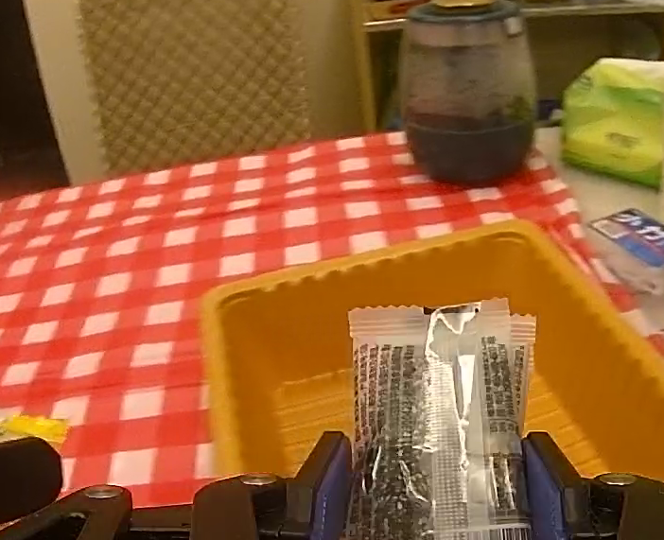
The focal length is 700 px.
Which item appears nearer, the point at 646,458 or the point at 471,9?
the point at 646,458

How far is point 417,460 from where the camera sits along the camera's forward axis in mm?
133

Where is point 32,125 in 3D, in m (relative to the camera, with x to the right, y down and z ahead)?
(-1.472, -0.693, 3.182)

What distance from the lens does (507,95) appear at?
23.32 inches

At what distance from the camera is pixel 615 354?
33.4cm

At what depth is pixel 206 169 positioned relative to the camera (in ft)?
2.51

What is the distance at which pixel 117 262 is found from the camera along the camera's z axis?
0.61 meters

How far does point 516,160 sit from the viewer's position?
0.63 m

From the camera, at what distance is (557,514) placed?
0.10m

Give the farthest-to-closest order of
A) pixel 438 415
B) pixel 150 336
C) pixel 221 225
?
pixel 221 225, pixel 150 336, pixel 438 415

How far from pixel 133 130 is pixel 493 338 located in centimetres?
127.1

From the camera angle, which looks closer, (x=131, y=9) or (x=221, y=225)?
(x=221, y=225)

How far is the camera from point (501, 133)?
60.5 cm

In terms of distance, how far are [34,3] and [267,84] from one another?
626mm

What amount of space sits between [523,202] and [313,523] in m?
0.54

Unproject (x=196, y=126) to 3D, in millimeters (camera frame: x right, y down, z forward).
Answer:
(-264, -273, 1325)

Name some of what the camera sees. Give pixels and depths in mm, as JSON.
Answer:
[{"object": "small blue-and-white packet", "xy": [644, 230], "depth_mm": 478}, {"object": "green tissue pack", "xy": [616, 122], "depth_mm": 605}, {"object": "lid", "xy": [460, 5], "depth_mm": 588}]
